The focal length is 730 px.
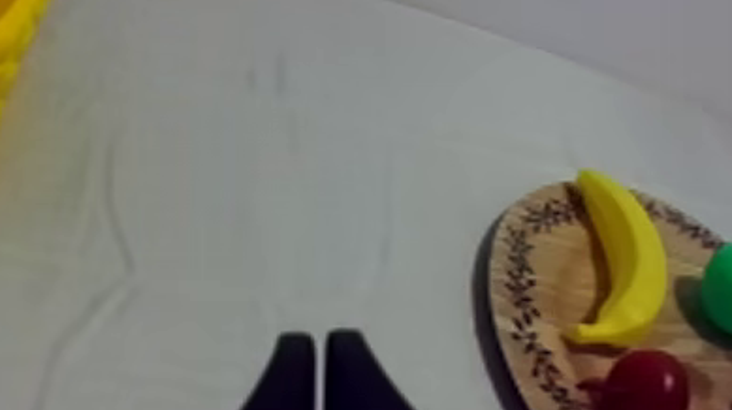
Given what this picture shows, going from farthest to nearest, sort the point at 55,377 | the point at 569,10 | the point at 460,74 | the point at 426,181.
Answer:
the point at 569,10
the point at 460,74
the point at 426,181
the point at 55,377

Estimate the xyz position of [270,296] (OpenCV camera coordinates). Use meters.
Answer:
(-0.049, 0.047, 0.372)

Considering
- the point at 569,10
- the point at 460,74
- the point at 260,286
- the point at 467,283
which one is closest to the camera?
the point at 260,286

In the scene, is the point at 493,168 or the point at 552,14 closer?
the point at 493,168

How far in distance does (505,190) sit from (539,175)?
1.91 inches

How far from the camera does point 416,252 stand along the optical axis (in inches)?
17.27

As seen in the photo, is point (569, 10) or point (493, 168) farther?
point (569, 10)

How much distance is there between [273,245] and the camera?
15.71 inches

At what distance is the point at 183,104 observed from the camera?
1.504ft

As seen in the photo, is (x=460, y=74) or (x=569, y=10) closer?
(x=460, y=74)

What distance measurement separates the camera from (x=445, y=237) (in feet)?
1.500

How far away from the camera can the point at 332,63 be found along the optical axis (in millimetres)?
562

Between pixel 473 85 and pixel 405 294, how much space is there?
0.271 m

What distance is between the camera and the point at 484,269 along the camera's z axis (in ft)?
1.477

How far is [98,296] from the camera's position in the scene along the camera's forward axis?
33.0 centimetres

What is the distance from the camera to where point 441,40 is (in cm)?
66.1

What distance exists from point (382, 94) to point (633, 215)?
0.207 meters

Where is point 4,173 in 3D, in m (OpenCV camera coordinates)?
(-0.196, -0.018, 0.362)

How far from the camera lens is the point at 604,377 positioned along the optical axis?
0.410m

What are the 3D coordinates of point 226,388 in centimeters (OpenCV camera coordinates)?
(-6.2, 8.3, 31.8)

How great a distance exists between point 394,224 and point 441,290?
54 millimetres

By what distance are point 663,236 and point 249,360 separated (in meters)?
0.364

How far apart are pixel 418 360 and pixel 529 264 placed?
116 mm
